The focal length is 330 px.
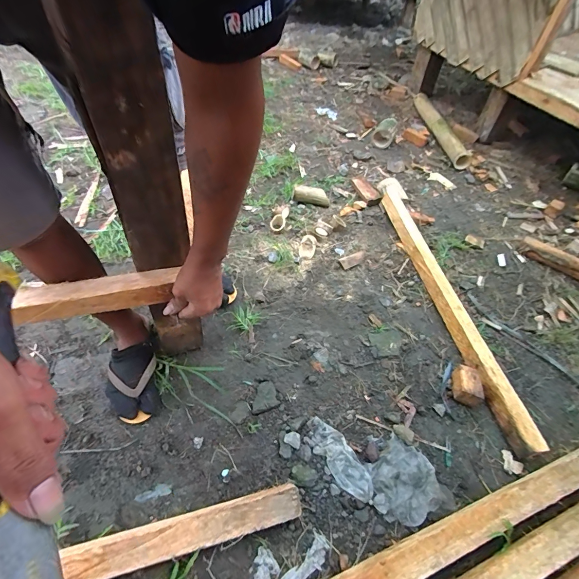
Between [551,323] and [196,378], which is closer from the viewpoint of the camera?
[196,378]

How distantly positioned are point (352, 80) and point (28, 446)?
2591 millimetres

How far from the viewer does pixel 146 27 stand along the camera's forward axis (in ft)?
1.065

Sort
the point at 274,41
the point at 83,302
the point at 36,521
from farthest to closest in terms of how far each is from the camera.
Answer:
the point at 83,302
the point at 274,41
the point at 36,521

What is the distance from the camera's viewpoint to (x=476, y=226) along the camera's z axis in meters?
1.193

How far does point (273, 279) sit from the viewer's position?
3.212 feet

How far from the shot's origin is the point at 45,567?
6.49 inches

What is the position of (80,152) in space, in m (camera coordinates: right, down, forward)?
(-0.824, -0.541, 1.294)

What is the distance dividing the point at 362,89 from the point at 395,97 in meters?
0.229

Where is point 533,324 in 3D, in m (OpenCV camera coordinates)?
(0.684, 0.097, 0.930)

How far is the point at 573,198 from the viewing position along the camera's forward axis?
4.562 feet

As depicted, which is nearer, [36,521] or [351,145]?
[36,521]

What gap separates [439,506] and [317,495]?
225 mm

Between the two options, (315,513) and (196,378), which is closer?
(315,513)

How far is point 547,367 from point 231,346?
0.808m

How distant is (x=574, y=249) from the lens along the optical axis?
113.4 cm

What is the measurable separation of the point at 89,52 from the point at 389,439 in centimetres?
78.8

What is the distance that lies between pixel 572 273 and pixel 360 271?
0.660 m

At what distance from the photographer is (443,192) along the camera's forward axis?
4.410ft

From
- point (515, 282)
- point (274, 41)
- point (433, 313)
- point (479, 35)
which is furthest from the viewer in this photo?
point (479, 35)

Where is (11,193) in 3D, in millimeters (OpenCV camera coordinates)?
(-336, -116, 398)

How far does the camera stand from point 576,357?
0.866 m

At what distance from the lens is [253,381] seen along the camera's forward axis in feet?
2.516
